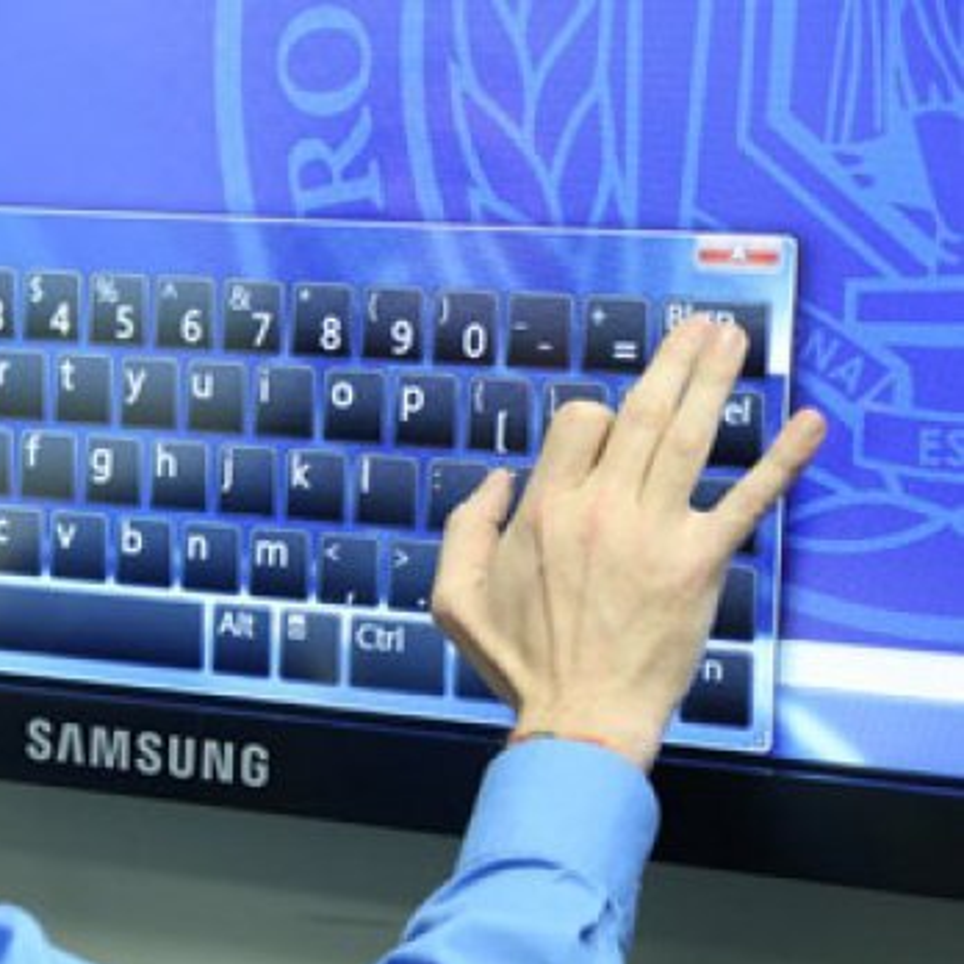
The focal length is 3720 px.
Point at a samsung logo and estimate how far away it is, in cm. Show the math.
Pixel: (148, 752)
Edges: (26, 738), (270, 768)
Apparent size = √((270 - 26)² + (768 - 738)²) = 246 px
Real size ≈ 10.0 cm
Depth = focal length × real size / apparent size = 3720 × 10.0 / 246 = 151.2 cm
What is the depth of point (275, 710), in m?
1.494
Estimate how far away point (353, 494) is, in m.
1.463
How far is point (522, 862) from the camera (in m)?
1.287
